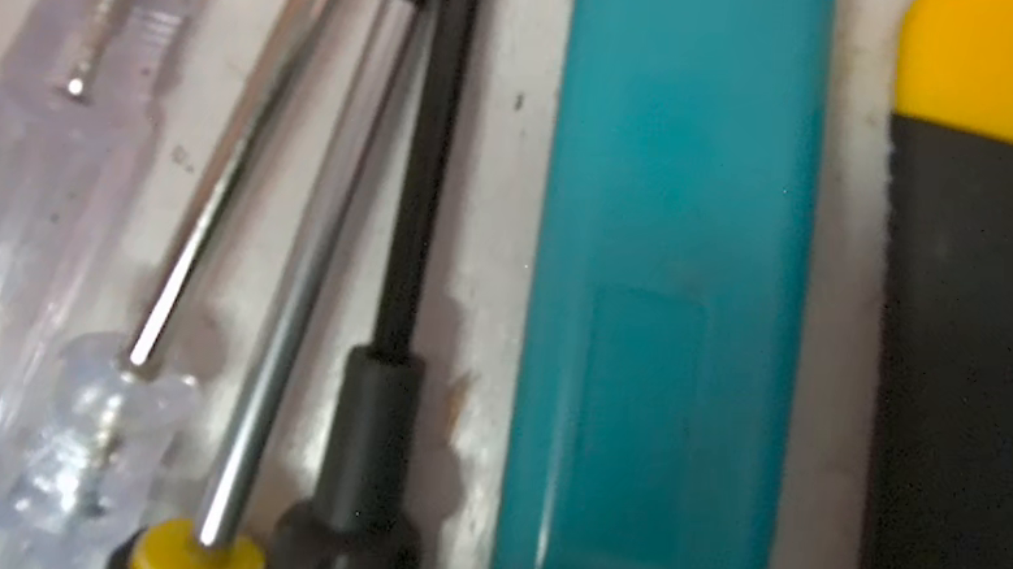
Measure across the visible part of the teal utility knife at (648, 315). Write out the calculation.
Real size ≈ 2.6 cm
Edge pixels: (529, 306), (800, 328)
Size in pixels = √((800 - 529)² + (328 - 306)²) = 272 px
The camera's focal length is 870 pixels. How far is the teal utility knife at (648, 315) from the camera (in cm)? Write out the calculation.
Distance from the camera = focal length · real size / size in pixels = 870 · 2.6 / 272 = 8.3 cm
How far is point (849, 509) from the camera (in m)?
0.097
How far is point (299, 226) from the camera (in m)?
0.101
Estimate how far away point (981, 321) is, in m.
0.081
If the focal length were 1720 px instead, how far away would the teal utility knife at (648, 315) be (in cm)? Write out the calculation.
Distance from the camera = focal length · real size / size in pixels = 1720 · 2.6 / 272 = 16.4 cm
